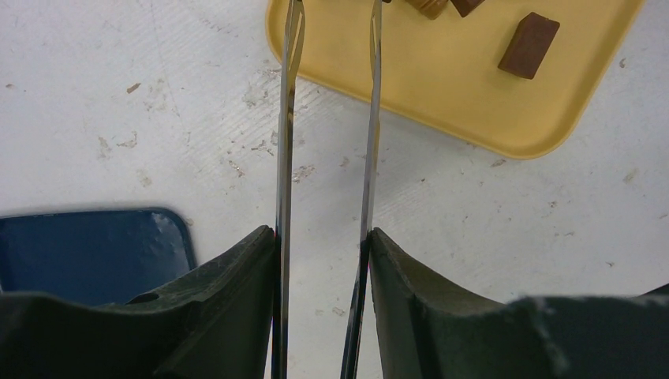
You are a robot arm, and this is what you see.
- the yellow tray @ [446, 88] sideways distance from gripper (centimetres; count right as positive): 8.4
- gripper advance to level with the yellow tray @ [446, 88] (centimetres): 12.8
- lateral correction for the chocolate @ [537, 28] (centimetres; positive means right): 13.2
